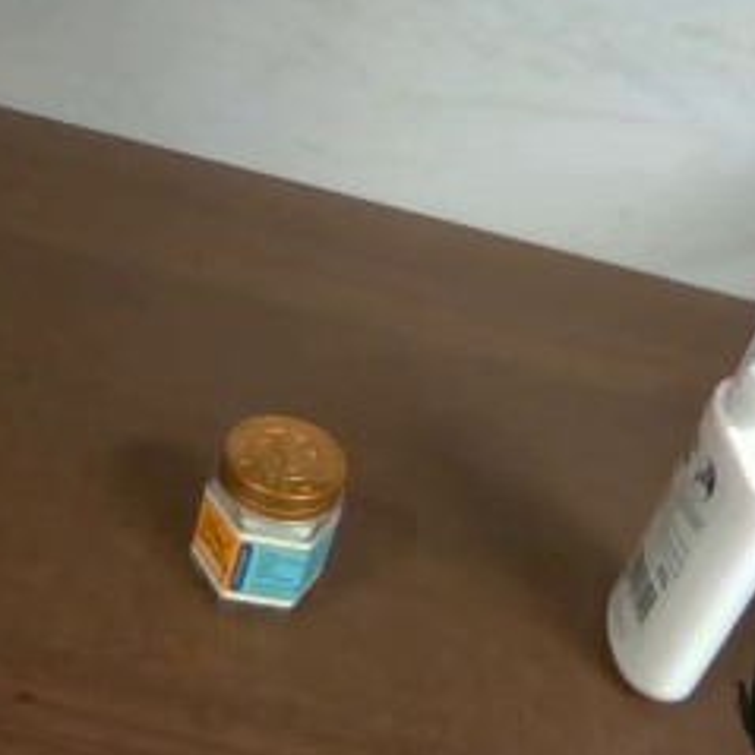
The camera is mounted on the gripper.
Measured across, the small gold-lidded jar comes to 3.9cm.
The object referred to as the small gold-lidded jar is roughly 5.8cm long.
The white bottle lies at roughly 28.1cm from the camera.
